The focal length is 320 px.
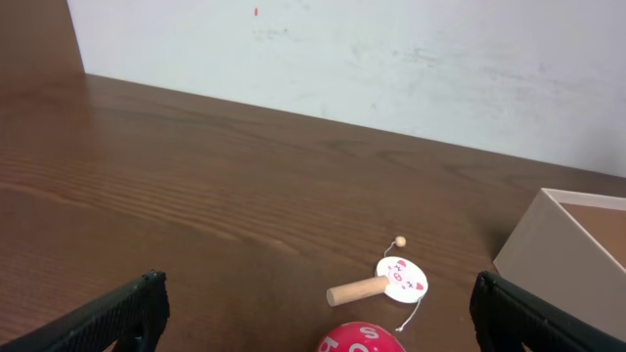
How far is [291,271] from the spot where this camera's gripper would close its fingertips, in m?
0.215

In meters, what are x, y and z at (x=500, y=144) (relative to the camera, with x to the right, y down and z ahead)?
(0.339, -0.060, 0.578)

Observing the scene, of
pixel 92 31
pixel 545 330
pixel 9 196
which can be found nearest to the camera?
pixel 545 330

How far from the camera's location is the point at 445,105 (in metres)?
0.558

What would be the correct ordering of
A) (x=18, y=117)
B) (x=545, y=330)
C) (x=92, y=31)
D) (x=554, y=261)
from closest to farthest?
1. (x=545, y=330)
2. (x=554, y=261)
3. (x=18, y=117)
4. (x=92, y=31)

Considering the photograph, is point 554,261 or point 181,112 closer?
point 554,261

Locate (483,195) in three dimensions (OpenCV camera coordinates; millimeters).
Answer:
(248, 27, 466)

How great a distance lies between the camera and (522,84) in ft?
1.700

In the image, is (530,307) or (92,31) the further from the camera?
(92,31)

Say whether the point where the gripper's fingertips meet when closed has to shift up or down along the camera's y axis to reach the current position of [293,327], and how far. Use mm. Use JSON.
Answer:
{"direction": "down", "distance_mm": 88}

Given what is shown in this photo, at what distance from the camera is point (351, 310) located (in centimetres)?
27.5

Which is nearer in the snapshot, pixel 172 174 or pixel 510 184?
pixel 172 174

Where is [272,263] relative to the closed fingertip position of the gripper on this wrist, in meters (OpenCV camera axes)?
(-0.041, 0.050, 0.211)

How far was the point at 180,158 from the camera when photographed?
0.435m

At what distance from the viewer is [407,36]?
0.511 m

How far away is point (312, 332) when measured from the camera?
0.253m

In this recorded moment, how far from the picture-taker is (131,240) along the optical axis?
12.04 inches

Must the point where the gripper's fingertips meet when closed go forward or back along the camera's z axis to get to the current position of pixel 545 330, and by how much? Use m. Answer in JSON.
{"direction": "back", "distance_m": 0.029}

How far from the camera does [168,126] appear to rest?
0.505 m

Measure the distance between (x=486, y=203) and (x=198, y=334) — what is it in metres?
0.399

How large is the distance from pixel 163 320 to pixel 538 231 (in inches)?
12.51

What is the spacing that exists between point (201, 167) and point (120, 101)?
0.265 meters

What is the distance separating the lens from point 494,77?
1.706ft

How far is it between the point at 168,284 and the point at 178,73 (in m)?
0.474

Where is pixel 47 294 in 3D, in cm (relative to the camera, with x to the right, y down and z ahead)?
(-21.1, 9.3, 24.7)

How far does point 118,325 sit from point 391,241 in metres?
0.313

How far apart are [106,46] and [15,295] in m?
0.535
